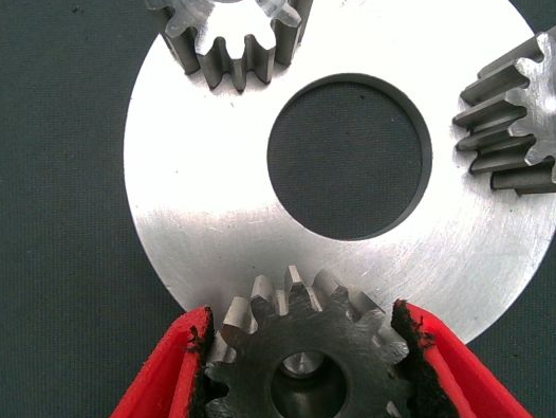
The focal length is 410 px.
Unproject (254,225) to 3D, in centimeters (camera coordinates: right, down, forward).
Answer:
(-0.7, 0.5, 12.3)

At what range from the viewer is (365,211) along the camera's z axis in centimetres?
13.1

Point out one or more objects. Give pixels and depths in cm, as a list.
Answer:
- pin [297,364]: 9.0 cm
- round disc [201,219]: 12.2 cm

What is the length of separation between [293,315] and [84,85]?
100 millimetres

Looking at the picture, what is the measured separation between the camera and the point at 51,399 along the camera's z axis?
126mm

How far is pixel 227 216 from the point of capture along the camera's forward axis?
0.401ft

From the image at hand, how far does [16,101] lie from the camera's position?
0.13 meters

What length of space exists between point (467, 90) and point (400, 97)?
0.02 meters

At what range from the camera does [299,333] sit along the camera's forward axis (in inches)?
3.07

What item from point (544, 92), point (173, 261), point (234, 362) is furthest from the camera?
point (173, 261)

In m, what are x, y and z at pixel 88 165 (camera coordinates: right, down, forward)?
(-0.060, -0.014, 0.127)

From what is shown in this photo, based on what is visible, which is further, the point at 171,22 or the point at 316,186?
the point at 316,186

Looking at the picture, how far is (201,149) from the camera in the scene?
0.12 metres

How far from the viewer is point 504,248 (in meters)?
0.13

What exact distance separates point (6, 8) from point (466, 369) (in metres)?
0.16

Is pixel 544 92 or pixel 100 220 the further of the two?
pixel 100 220

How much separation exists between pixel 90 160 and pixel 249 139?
0.05m

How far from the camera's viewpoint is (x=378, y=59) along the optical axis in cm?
12.5
